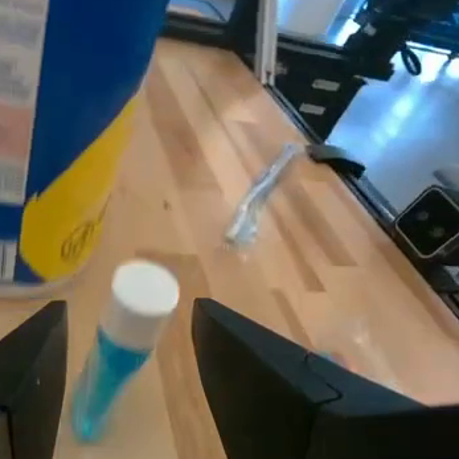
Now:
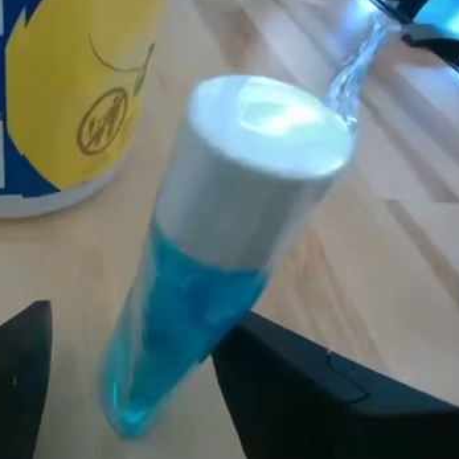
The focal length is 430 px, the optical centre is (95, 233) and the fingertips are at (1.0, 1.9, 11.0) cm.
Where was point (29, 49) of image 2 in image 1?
[37, 211]
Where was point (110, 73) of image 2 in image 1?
[83, 215]
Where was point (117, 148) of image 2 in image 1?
[84, 255]
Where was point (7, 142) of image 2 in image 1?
[17, 256]
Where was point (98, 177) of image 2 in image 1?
[70, 274]
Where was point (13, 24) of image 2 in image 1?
[29, 200]
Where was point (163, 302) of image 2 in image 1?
[103, 365]
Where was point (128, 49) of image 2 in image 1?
[95, 201]
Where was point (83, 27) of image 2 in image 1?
[69, 198]
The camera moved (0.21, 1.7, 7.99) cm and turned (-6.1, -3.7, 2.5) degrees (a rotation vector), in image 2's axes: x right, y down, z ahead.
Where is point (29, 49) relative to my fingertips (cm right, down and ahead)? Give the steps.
In image 1: (37, 211)
Lens distortion: small
Without the rotation = (37, 211) rotated by (6.1, 3.7, -2.5) degrees = (63, 167)
Shift in y = 167 - 49 = 118 px
Pixels from centre = 167 - 233 = -66 px
Depth = (focal length * move down - pixels from centre * move ahead) / shift = (430 * 1.7 - (-66) * 7.99) / 118 = (731 - (-527.34)) / 118 = 1258.34 / 118 = 10.7 cm
Right of the camera = (x - centre x) * depth / focal length = (29 - 95) * 10.7 / 430 = -1.6 cm
Down from the camera = (y - centre y) * depth / focal length = (49 - 233) * 10.7 / 430 = -4.6 cm
From the fingertips = (right, down, depth) - fingertips = (-1.6, -4.6, 10.7) - (1.0, 1.9, 11.0) = (-2.6, -6.5, -0.3) cm
Would closing now pinch that exact spot? no
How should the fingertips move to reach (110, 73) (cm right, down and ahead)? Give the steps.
In image 1: (83, 215)
Lens distortion: small
Without the rotation = (83, 215) rotated by (6.1, 3.7, -2.5) degrees = (109, 169)
Shift in y = 169 - 73 = 96 px
Pixels from centre = 169 - 233 = -64 px
Depth = (focal length * move down - pixels from centre * move ahead) / shift = (430 * 1.7 - (-64) * 7.99) / 96 = (731 - (-511.36)) / 96 = 1242.36 / 96 = 12.9 cm
Right of the camera = (x - centre x) * depth / focal length = (110 - 95) * 12.9 / 430 = 0.5 cm
Down from the camera = (y - centre y) * depth / focal length = (73 - 233) * 12.9 / 430 = -4.8 cm
From the fingertips = (right, down, depth) - fingertips = (0.5, -4.8, 12.9) - (1.0, 1.9, 11.0) = (-0.5, -6.7, 1.9) cm
Would closing now pinch that exact spot? no
